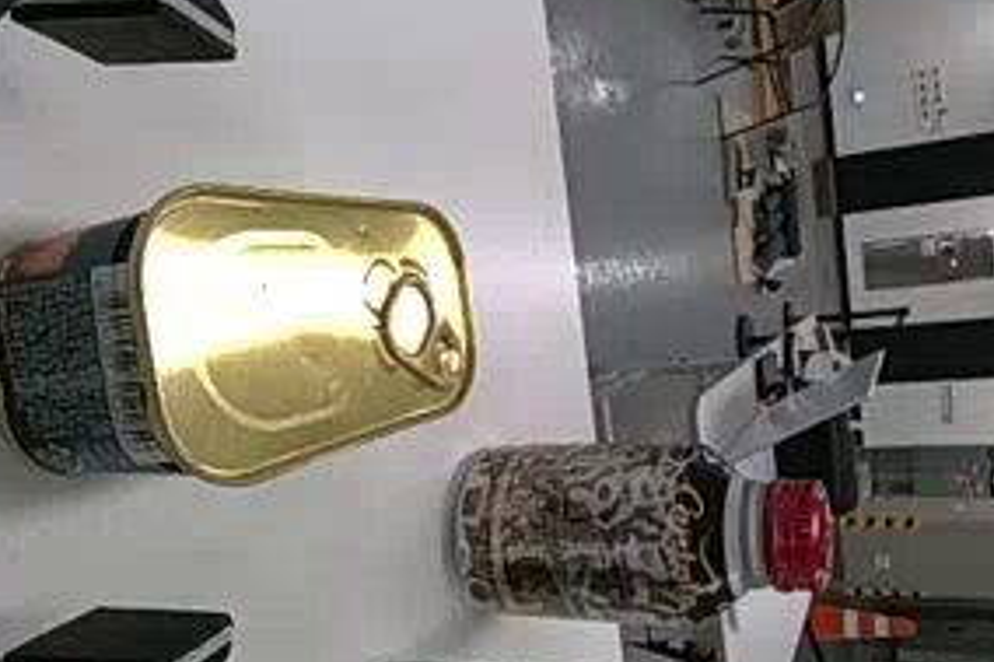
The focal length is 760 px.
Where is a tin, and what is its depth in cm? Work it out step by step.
Position in the image: (229, 331)
Opposite edges: (229, 187), (229, 485)
Apparent size = 485 - 187 = 298 px
Actual size ≈ 5.6 cm
Distance = focal length · actual size / apparent size = 760 · 5.6 / 298 = 14.3 cm
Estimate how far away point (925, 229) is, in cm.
809.1
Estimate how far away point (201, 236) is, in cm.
13.8
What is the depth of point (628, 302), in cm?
300.0
